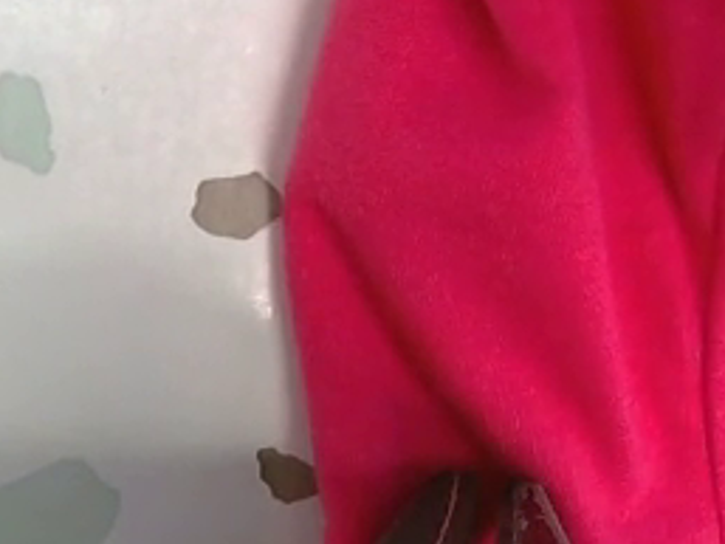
- What's the 3D distance the surface at (469, 314) to the surface at (534, 139)?
[A] 0.095 m
[B] 0.047 m
[C] 0.023 m
[D] 0.011 m
- [C] 0.023 m
- What's the 3D distance the surface at (512, 311) to the surface at (717, 480)?
[A] 0.089 m
[B] 0.026 m
[C] 0.048 m
- [C] 0.048 m
- What's the 3D distance the surface at (102, 345) to the surface at (622, 266)?
[A] 0.105 m
[B] 0.042 m
[C] 0.066 m
[D] 0.026 m
- [C] 0.066 m
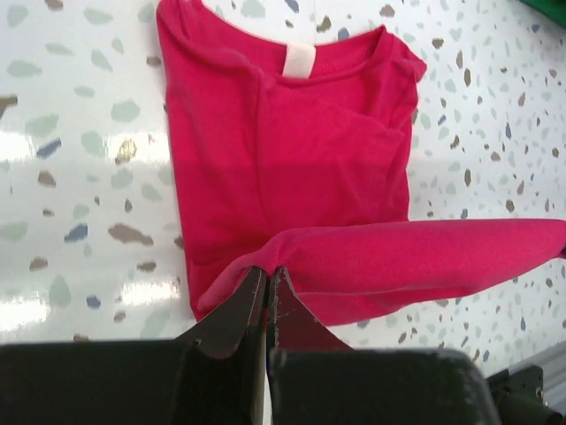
- What's the 3D distance the surface at (56, 99) to the surface at (309, 238)?
[A] 0.195 m
[B] 0.056 m
[C] 0.104 m
[D] 0.030 m
- [A] 0.195 m
- What's the 3D distance the surface at (466, 173) to the surface at (368, 232)?
[A] 1.125 m
[B] 2.130 m
[C] 0.314 m
[D] 0.594 m
- [C] 0.314 m
- What's the 3D distance the surface at (397, 151) to the surface at (196, 312)?
[A] 0.244 m
[B] 0.836 m
[C] 0.452 m
[D] 0.132 m
- [A] 0.244 m
